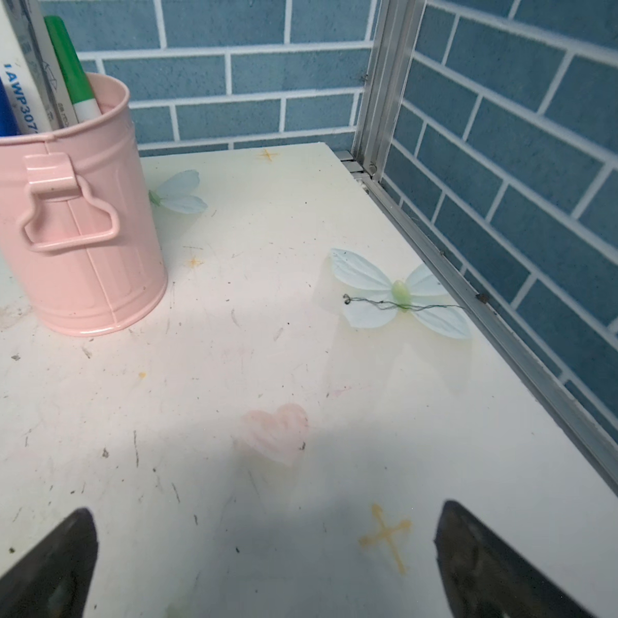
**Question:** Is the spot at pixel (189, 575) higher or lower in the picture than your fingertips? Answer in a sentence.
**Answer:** In the picture, the spot at pixel (189, 575) appears lower than the fingertips.

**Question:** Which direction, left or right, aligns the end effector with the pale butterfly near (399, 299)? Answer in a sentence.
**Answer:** Compared with the jaws, the pale butterfly near (399, 299) is off to the right.

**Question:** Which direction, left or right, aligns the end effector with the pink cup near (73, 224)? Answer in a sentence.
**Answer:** Compared with the jaws, the pink cup near (73, 224) is off to the left.

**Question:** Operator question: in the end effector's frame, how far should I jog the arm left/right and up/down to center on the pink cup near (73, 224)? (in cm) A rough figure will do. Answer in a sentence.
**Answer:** The alignment correction needed for the pink cup near (73, 224) in the tool frame is 9 cm to the left and 5 cm up.

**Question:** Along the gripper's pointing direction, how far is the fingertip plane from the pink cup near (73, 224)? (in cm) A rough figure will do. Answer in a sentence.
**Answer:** Depth-wise, along the approach, the pink cup near (73, 224) lies in front of the fingers by 12 cm.

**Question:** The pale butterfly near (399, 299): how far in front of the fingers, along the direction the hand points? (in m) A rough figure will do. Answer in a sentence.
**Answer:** The pale butterfly near (399, 299) lies ahead of the gripper tips, along the gripper axis, by 0.18 m.

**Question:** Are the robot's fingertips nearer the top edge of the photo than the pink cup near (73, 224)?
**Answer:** No.

